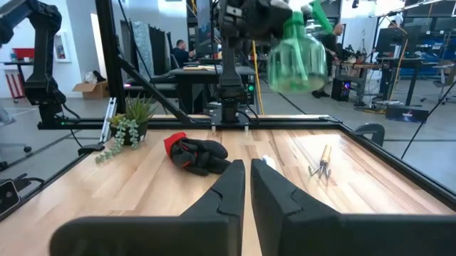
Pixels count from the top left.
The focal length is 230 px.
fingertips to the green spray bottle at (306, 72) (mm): 239
